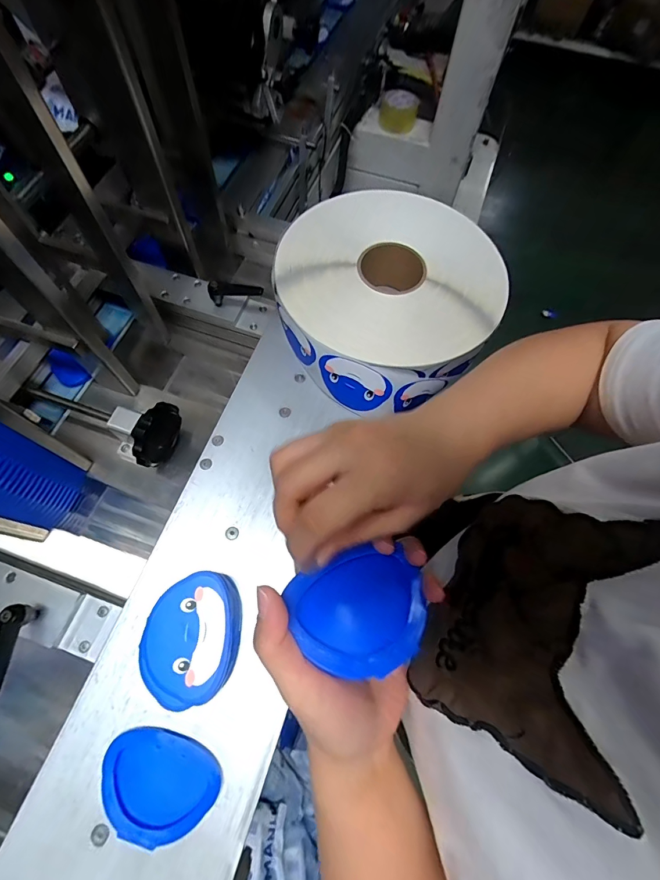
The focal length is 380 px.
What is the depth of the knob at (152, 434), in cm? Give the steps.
Endpoints: (157, 403), (157, 467)
Actual size ~ 7.4 cm
Apparent size = 467 - 403 = 64 px
Distance from the camera = focal length * actual size / apparent size = 380 * 7.4 / 64 = 43.9 cm
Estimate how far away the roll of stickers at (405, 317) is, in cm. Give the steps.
Endpoints: (273, 291), (509, 291)
Actual size ~ 29.0 cm
Apparent size = 509 - 273 = 236 px
Distance from the camera = focal length * actual size / apparent size = 380 * 29.0 / 236 = 46.7 cm
